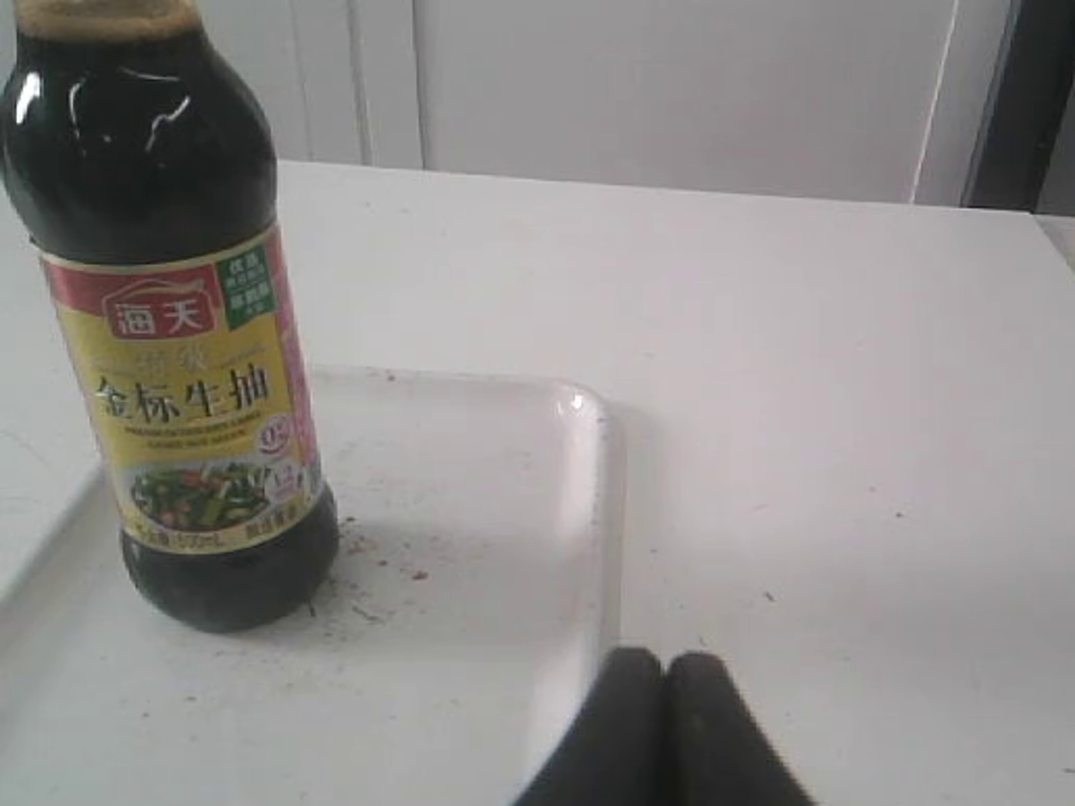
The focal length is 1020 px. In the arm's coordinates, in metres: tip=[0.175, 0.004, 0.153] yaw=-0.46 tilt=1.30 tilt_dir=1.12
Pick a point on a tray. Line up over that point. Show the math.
Tray: pixel (480, 605)
Going straight down, the gripper lands: below the picture
Offset right in the picture ≈ -0.060 m
Offset up in the picture ≈ 0.181 m
Picture right, in the arm's axes = (cos(yaw), sin(yaw)) = (cos(-0.46), sin(-0.46)) = (0.896, -0.444)
Picture up, in the arm's axes = (-sin(yaw), cos(yaw)) = (0.444, 0.896)
Move = offset right × picture right + offset up × picture up = -0.060 × (0.896, -0.444) + 0.181 × (0.444, 0.896) = (0.027, 0.189) m
Target = tip + move = (0.175, 0.004) + (0.027, 0.189) = (0.202, 0.193) m
Length of the move = √(0.027² + 0.189²) = 0.191 m
Lined up to begin with (within 0.02 m)? 0.191 ≥ 0.02, so no
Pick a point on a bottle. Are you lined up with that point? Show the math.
Bottle: pixel (192, 355)
Going straight down, the gripper lands: below the picture
Offset right in the picture ≈ -0.130 m
Offset up in the picture ≈ 0.172 m
Picture right, in the arm's axes = (cos(yaw), sin(yaw)) = (cos(-0.46), sin(-0.46)) = (0.896, -0.444)
Picture up, in the arm's axes = (-sin(yaw), cos(yaw)) = (0.444, 0.896)
Move = offset right × picture right + offset up × picture up = -0.130 × (0.896, -0.444) + 0.172 × (0.444, 0.896) = (-0.040, 0.212) m
Target = tip + move = (0.175, 0.004) + (-0.040, 0.212) = (0.135, 0.216) m
Length of the move = √((-0.040)² + 0.212²) = 0.216 m
Lined up (within 0.02 m)? 0.216 ≥ 0.02, so no
